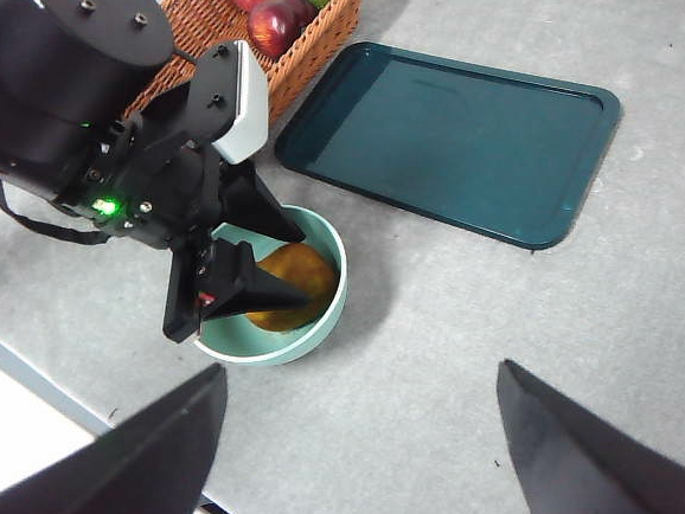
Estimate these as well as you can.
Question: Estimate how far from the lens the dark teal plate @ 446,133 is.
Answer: Estimated at 0.454 m.

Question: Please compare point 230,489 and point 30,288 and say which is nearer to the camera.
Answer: Point 230,489, I think.

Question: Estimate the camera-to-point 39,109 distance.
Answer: Its depth is about 0.222 m.

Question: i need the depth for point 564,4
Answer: Maybe 0.502 m.

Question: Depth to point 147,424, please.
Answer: It's about 0.094 m away.

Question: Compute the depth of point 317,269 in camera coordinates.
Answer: Approximately 0.370 m.

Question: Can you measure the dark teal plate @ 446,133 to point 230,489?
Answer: It's about 0.320 m.

